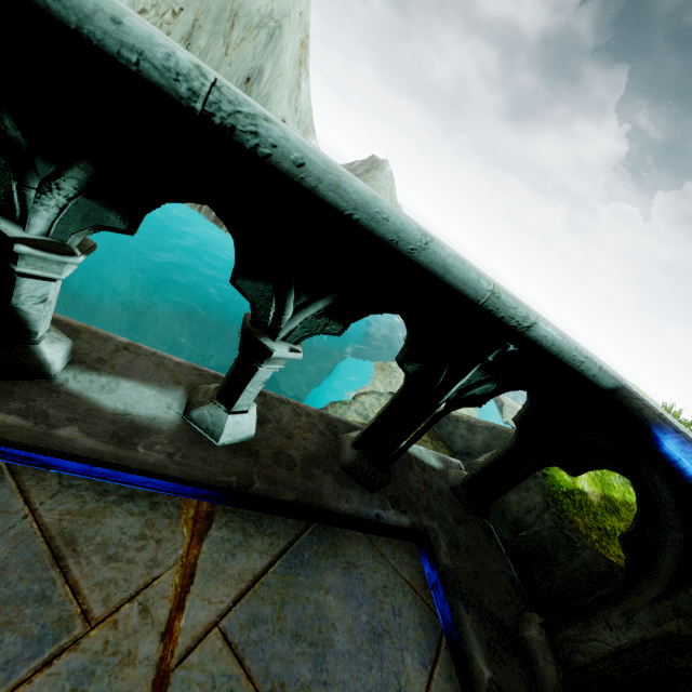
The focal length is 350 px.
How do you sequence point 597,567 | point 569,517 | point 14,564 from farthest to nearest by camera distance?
point 569,517 → point 597,567 → point 14,564

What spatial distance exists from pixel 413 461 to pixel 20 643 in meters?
2.07

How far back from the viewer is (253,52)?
57.7 ft

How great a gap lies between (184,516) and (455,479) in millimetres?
1862

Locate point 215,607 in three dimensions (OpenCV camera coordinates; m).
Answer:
(-0.47, 0.95, 1.26)

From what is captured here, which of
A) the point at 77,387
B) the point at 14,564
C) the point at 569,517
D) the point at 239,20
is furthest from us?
the point at 239,20

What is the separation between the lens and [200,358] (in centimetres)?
2006

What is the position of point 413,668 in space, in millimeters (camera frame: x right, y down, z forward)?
(295, 1407, 1509)

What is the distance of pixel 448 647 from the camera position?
168 cm

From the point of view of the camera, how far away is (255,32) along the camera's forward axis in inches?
684

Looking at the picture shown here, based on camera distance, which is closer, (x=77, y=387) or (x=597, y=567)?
(x=77, y=387)

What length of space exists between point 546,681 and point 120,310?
19117 mm

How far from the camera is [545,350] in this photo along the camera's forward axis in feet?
5.57

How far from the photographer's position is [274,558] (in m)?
1.52

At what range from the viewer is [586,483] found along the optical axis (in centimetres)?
253

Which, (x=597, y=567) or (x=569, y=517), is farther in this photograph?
(x=569, y=517)

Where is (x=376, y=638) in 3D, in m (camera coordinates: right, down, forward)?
(0.13, 1.28, 1.51)

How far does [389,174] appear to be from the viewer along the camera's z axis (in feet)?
112

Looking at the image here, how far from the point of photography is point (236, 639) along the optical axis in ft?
4.01

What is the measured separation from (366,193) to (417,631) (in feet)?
6.40

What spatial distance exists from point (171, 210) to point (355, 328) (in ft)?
47.5

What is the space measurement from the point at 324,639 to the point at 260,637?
283 mm

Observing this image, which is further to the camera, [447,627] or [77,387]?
[447,627]
